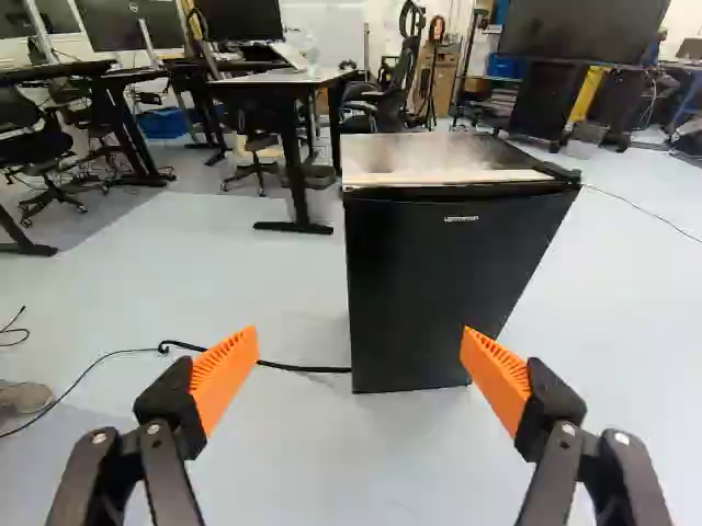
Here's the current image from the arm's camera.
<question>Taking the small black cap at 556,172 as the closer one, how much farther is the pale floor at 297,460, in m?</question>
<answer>0.28</answer>
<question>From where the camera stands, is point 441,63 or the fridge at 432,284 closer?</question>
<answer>fridge at 432,284</answer>
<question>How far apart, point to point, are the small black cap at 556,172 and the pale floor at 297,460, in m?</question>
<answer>1.03</answer>
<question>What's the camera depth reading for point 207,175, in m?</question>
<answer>2.73</answer>
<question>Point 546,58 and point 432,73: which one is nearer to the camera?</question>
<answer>point 546,58</answer>
